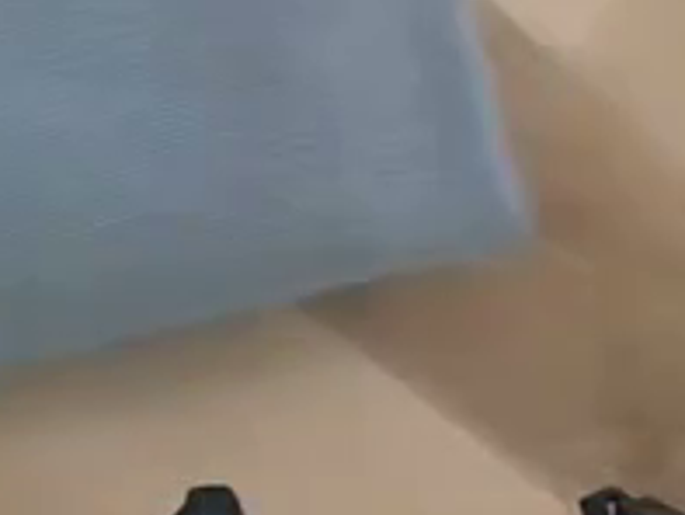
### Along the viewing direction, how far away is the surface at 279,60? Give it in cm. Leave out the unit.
13.5

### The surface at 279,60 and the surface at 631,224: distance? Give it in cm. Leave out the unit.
4.9

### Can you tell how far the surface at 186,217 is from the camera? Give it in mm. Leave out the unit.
138

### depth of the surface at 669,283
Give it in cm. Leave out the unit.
14.9

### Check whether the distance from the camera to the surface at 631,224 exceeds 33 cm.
no

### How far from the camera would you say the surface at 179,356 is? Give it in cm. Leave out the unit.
14.2

